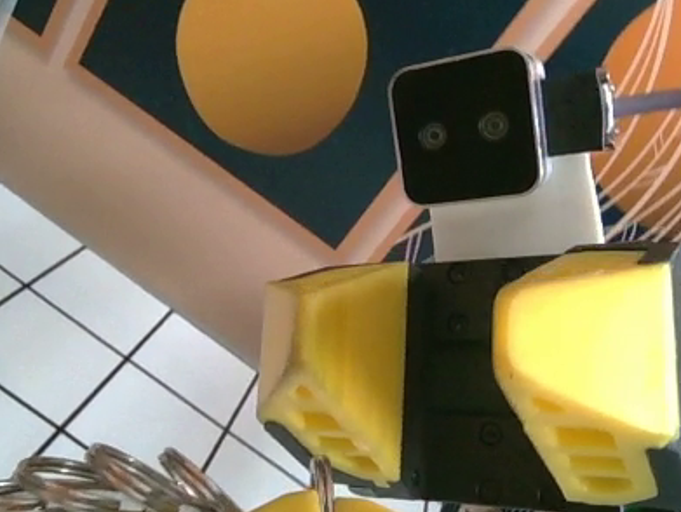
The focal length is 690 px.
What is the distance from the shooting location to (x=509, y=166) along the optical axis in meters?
0.200

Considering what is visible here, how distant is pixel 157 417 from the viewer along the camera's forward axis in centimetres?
52.5

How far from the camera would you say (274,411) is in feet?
0.490

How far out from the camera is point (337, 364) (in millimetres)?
143

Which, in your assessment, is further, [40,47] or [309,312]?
[40,47]

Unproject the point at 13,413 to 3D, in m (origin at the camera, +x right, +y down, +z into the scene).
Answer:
(-0.219, 0.105, 0.447)

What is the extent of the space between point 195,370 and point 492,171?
0.444 metres

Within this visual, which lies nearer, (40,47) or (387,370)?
(387,370)

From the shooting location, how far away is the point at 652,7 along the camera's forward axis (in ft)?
1.840

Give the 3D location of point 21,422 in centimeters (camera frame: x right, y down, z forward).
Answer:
(-21.3, 11.1, 44.6)

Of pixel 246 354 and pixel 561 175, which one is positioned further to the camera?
pixel 246 354

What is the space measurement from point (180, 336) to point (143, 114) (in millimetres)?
223

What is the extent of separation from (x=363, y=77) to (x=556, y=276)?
525mm

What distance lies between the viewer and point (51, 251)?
0.597 meters

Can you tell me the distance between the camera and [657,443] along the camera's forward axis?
0.119 meters

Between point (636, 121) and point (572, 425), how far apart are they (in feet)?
1.760

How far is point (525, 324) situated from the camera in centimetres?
11.4

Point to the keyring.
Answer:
(21, 495)
